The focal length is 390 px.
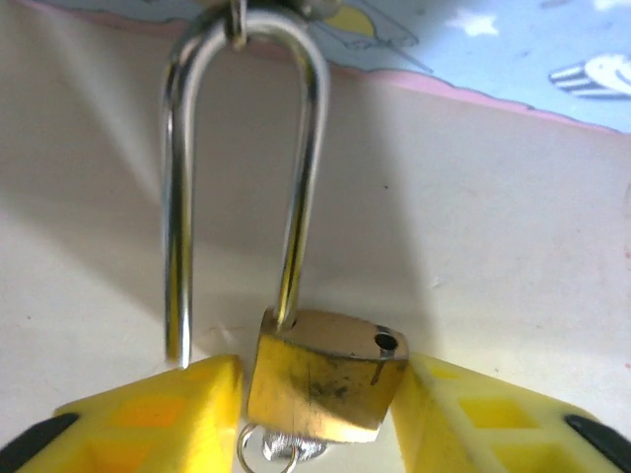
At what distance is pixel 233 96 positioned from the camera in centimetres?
8.6

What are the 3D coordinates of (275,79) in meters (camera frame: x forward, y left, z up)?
(0.084, 0.008, 0.034)

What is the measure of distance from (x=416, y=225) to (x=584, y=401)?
0.174 ft

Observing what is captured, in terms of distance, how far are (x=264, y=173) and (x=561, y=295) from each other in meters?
0.069

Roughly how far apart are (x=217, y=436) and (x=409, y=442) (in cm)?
3.9

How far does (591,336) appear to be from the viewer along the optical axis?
82 mm

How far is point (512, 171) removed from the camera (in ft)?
0.261

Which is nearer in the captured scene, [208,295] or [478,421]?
[478,421]

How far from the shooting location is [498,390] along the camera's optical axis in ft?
0.239

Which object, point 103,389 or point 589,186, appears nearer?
point 589,186

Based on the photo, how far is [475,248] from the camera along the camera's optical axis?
0.083 meters

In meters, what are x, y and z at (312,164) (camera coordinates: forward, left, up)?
(0.080, 0.000, 0.015)

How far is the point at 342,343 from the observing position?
0.260 feet

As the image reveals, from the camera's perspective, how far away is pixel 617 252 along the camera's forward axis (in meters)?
0.079

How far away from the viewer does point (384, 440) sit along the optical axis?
92mm

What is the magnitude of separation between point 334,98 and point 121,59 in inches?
2.00

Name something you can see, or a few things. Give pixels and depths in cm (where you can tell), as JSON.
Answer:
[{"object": "small ring", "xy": [254, 455]}, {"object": "shackle", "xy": [301, 148], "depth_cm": 7.9}, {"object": "padlock", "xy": [315, 389], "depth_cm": 7.9}, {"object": "key", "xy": [296, 451], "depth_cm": 9.4}]
